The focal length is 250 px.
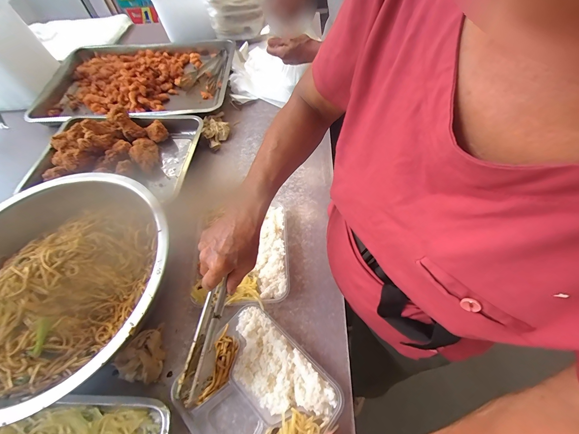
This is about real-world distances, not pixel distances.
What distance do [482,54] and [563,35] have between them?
33mm

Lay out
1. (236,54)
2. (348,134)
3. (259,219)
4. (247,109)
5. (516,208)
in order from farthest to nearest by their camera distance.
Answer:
(236,54) → (247,109) → (259,219) → (348,134) → (516,208)

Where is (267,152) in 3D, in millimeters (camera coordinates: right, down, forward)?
(-31, -91, 349)

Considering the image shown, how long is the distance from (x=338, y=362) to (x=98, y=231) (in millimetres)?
489

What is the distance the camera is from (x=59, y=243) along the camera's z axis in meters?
0.459

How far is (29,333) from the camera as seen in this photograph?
0.379 metres

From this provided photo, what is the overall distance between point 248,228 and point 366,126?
7.26 inches

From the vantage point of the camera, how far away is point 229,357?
394 millimetres

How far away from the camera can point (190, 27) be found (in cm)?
96.7

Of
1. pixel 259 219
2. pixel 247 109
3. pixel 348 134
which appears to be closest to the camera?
pixel 348 134

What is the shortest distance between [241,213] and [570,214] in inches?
11.39

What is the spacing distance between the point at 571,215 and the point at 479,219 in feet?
0.139

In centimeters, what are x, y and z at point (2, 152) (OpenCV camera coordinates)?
(-86.2, -19.4, 75.0)

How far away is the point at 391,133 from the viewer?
214 mm

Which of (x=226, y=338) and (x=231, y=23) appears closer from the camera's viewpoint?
(x=226, y=338)

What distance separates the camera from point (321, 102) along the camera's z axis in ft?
1.094

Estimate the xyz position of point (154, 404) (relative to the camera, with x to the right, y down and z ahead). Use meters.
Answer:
(-0.195, 0.272, 0.362)

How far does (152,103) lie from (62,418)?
712mm

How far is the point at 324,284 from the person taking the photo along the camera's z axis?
472mm

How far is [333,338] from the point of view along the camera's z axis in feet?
1.398

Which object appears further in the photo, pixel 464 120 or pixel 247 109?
pixel 247 109

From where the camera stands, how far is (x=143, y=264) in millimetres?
490

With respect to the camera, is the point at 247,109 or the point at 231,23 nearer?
the point at 247,109
